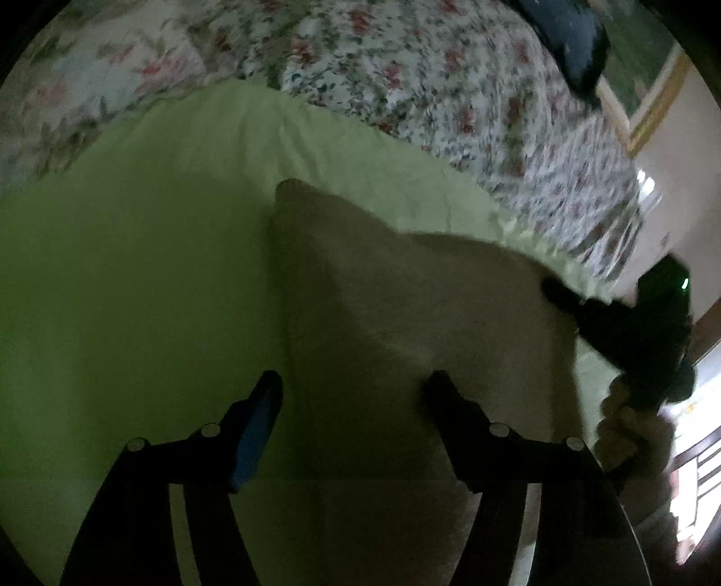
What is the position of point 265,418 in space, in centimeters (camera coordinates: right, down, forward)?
(-3.3, 4.4, 9.3)

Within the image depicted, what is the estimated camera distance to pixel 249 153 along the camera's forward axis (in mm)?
237

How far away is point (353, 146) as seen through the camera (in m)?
0.32

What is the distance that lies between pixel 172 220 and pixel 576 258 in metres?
0.89

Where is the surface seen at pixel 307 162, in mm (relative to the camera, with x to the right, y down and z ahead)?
(-51, -148, 268)

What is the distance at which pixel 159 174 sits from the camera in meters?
0.18

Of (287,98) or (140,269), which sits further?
(287,98)

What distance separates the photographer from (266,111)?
0.28 metres

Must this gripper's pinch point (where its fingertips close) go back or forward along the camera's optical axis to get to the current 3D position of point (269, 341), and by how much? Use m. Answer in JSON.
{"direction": "forward", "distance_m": 0.036}

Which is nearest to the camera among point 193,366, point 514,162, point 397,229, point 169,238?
point 193,366

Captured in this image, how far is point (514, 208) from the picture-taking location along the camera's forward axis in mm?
502

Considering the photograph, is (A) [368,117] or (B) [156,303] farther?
(A) [368,117]

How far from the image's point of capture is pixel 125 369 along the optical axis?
113mm

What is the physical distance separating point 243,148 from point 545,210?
618mm

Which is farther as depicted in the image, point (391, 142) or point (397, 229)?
point (391, 142)

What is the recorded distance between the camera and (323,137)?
0.988 ft

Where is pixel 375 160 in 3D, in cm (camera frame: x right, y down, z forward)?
(2.7, -18.2, 32.7)

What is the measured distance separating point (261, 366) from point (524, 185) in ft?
1.86

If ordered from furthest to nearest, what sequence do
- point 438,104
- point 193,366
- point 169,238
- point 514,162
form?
point 514,162 → point 438,104 → point 169,238 → point 193,366

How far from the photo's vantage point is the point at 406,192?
1.071 feet

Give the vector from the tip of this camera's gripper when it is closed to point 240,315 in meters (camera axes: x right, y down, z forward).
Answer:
(-0.072, -0.026, 0.035)

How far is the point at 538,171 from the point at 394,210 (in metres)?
0.38

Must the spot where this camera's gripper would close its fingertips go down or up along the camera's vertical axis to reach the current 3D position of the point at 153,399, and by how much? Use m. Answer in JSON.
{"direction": "down", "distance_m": 0.019}

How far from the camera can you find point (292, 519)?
0.364 feet

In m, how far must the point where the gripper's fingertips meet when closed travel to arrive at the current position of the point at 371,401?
0.02

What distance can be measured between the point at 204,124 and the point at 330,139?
15.7cm

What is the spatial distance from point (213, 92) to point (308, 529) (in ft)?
1.48
